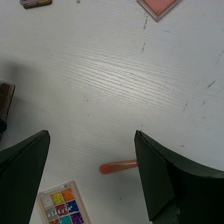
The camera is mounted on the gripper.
Measured against the claw, the multicolour palette near <59, 205> lies left.
